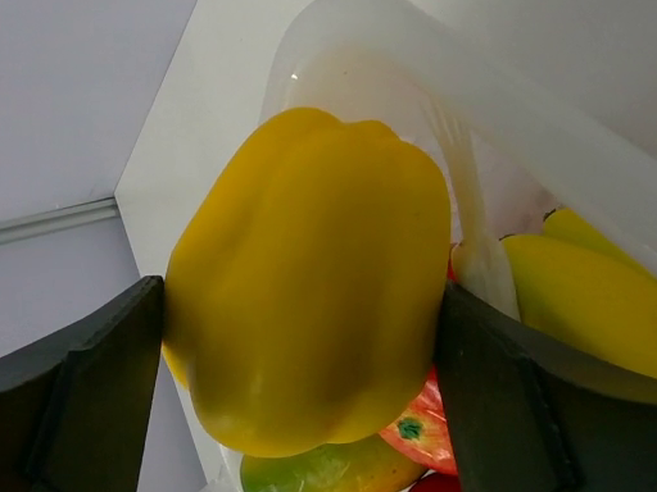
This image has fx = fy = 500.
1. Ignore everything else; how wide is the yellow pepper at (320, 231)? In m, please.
0.066 m
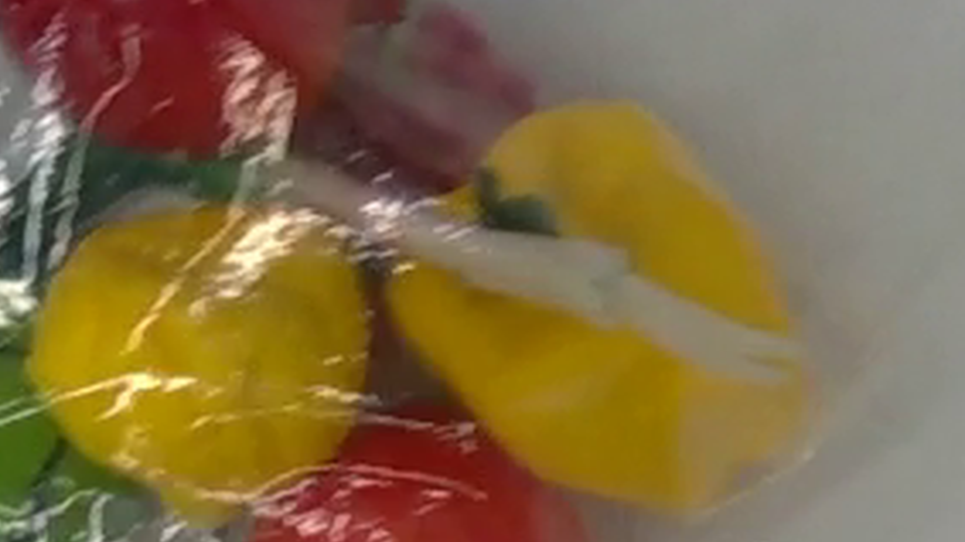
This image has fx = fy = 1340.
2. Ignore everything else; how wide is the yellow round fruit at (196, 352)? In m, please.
0.065 m
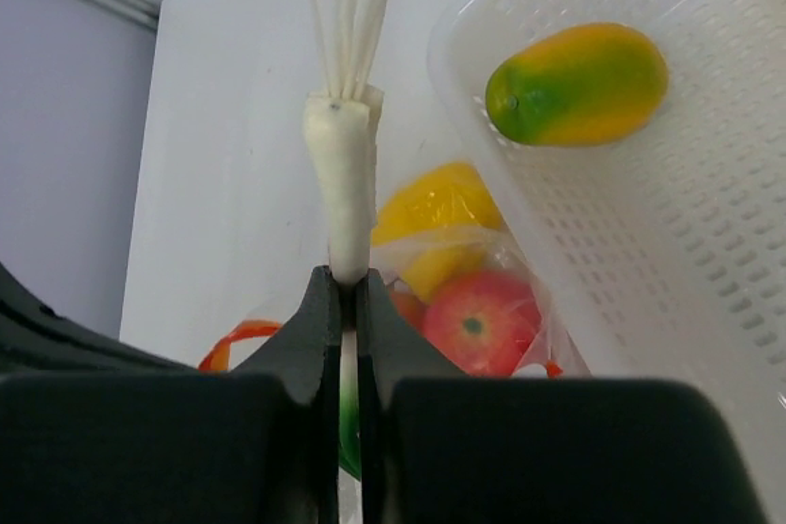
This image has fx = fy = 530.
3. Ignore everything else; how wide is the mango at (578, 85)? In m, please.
0.063 m
